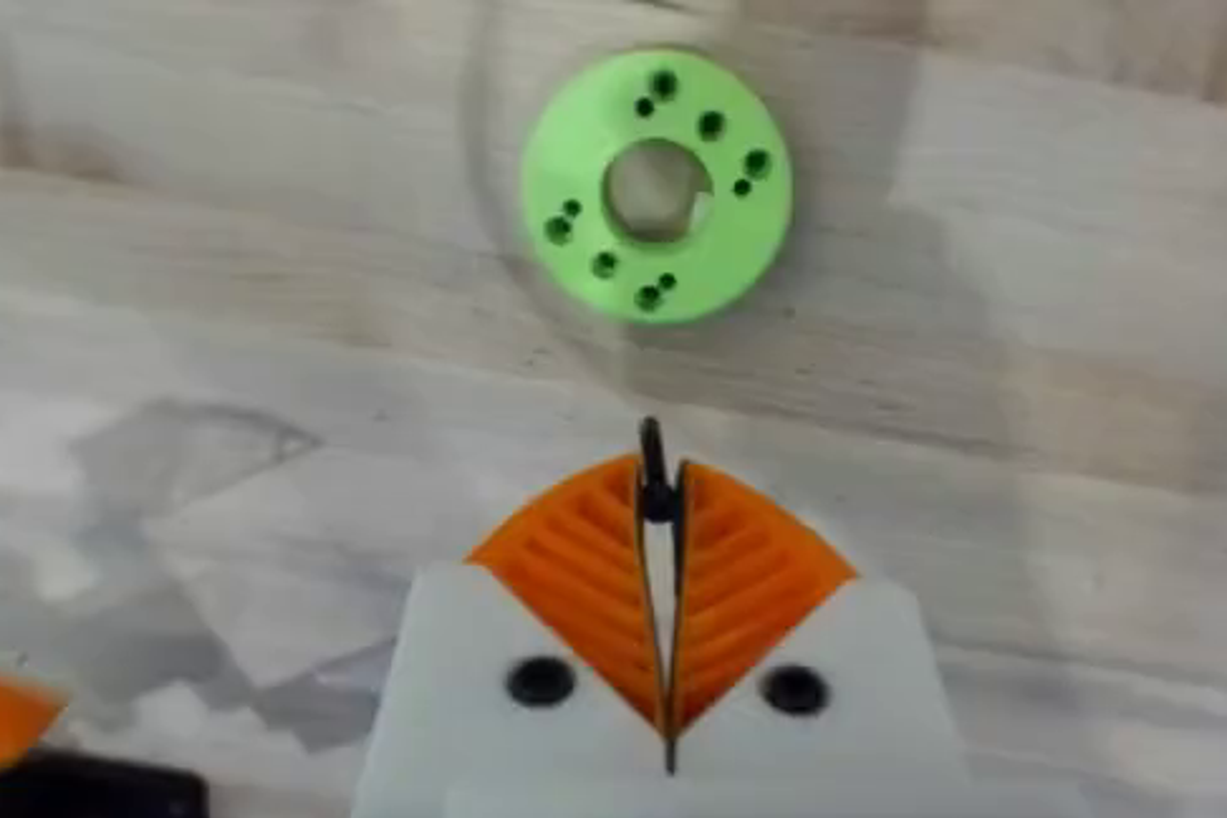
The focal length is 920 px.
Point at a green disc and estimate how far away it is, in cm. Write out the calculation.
Location: (647, 97)
Edge pixels: (523, 186), (791, 186)
Apparent span = 791 - 523 = 268 px
True span ≈ 8.8 cm
Distance from the camera = focal length · true span / apparent span = 920 · 8.8 / 268 = 30.2 cm
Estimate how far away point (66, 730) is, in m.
0.448
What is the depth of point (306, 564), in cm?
40.1
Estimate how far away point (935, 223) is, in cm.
32.5
